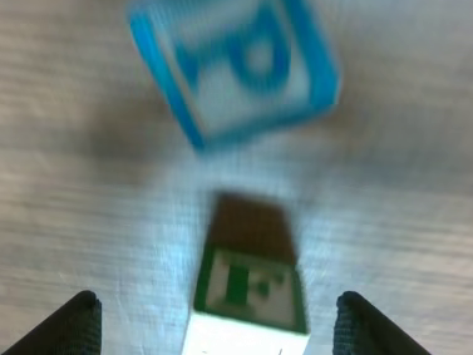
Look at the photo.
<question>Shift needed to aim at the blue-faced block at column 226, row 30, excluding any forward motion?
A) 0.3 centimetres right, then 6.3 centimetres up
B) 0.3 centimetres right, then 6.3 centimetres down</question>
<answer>A</answer>
